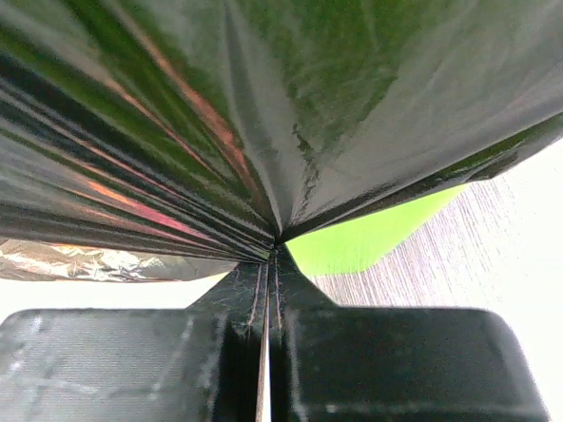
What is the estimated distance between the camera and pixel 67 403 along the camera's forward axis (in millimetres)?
30

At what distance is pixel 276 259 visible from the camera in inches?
4.80

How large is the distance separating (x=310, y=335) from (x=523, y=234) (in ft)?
1.258

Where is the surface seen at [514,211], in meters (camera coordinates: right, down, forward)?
(0.221, 0.000, 0.355)

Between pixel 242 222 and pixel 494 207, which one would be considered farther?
pixel 494 207

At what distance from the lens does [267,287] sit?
0.101 m

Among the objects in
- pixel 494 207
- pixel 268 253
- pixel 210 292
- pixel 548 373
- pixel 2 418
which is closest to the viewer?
pixel 2 418

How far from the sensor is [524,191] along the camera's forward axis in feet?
1.181

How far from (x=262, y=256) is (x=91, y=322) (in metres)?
0.091

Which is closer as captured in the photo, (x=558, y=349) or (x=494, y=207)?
(x=558, y=349)

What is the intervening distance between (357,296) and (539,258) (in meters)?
0.168

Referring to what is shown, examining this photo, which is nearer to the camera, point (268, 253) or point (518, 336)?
point (268, 253)

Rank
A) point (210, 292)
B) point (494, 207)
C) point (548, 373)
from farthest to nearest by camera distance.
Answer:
point (494, 207)
point (548, 373)
point (210, 292)

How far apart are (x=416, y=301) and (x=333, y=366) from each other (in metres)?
0.331

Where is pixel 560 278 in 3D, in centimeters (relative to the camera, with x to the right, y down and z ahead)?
(24.7, 5.9, 33.1)

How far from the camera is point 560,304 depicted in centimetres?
32.4

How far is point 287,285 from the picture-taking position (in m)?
0.098

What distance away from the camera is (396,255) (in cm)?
35.0

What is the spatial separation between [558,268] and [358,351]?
0.388 meters

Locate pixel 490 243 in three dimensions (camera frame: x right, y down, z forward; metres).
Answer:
(0.193, 0.030, 0.346)

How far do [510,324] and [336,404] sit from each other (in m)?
0.359

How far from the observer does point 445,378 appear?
0.032 meters

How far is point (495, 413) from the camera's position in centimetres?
3.0
